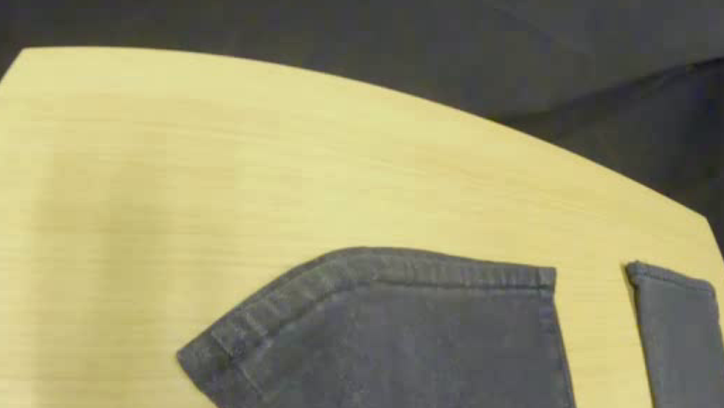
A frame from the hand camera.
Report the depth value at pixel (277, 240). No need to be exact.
0.21m

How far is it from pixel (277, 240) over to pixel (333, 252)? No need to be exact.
0.03m

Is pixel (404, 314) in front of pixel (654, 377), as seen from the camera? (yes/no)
yes

